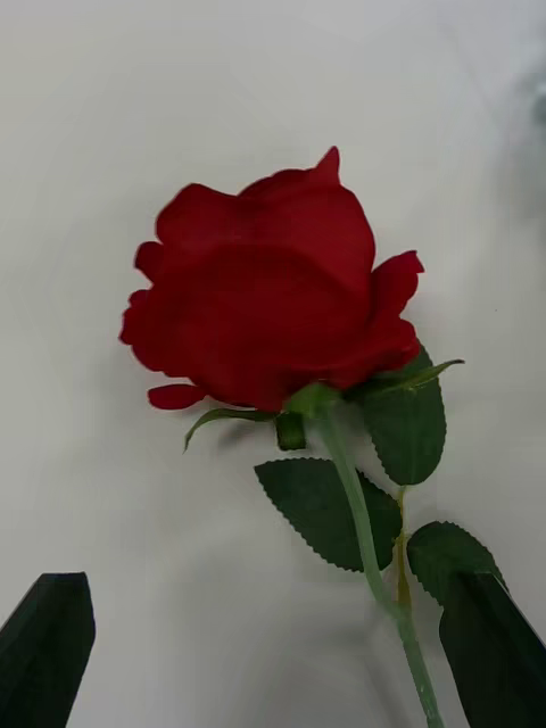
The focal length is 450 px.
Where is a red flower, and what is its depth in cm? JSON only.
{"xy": [267, 291], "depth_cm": 10.9}
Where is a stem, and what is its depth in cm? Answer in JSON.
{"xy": [347, 471], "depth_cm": 15.2}
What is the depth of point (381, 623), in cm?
16.6
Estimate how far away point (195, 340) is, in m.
0.117
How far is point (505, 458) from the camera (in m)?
0.178
